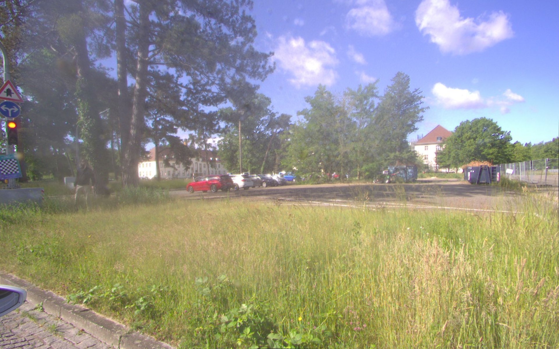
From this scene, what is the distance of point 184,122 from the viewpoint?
17167mm

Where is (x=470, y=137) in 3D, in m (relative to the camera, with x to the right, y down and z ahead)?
(43.61, -9.35, 65.33)

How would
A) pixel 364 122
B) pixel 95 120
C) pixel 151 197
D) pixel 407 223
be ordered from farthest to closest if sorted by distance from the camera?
1. pixel 364 122
2. pixel 95 120
3. pixel 151 197
4. pixel 407 223

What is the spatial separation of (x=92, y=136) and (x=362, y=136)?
71.5 feet

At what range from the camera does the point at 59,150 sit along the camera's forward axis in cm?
3715

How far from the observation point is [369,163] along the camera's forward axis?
27953 millimetres

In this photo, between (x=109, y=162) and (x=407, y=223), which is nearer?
(x=407, y=223)

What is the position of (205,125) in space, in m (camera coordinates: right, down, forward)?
(-5.06, -3.55, 19.55)

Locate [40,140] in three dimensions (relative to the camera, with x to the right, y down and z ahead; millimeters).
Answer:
(-24484, -3829, 29290)

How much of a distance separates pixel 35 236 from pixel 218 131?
13.7 meters

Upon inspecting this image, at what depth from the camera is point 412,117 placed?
78386mm

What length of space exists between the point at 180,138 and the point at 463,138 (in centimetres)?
6362

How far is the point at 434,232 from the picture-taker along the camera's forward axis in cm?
439

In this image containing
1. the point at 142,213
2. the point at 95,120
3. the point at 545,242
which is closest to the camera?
the point at 545,242

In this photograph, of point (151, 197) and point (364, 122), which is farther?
point (364, 122)

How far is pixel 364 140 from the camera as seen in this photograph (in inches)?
1097

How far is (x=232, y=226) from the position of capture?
5.91m

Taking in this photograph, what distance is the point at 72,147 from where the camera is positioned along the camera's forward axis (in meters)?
40.0

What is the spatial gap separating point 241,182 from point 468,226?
21523 millimetres

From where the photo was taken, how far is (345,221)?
5936 millimetres

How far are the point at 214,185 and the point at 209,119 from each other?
6.82 meters

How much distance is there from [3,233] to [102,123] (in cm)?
860

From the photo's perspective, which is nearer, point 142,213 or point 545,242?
point 545,242
